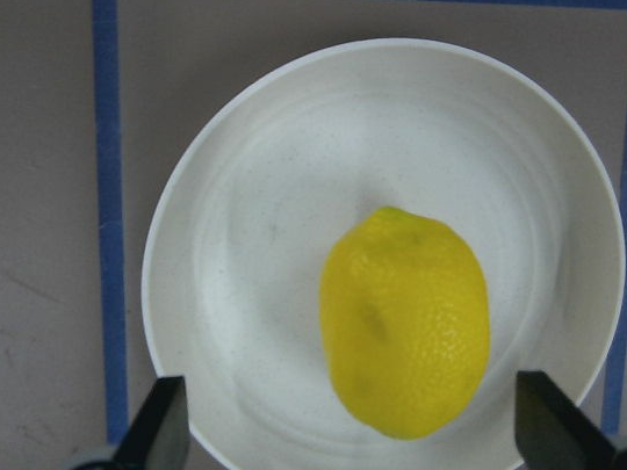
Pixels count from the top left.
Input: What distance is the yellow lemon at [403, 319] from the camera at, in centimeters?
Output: 17.8 cm
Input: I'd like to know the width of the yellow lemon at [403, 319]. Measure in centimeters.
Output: 6.0 cm
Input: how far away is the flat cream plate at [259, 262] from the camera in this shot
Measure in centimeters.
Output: 23.4 cm
